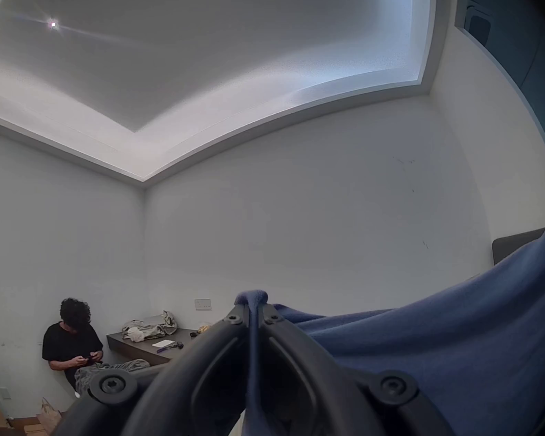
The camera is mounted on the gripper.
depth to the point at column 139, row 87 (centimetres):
109
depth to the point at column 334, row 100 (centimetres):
135
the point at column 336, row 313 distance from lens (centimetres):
120
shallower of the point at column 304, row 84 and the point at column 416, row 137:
point at column 416, row 137
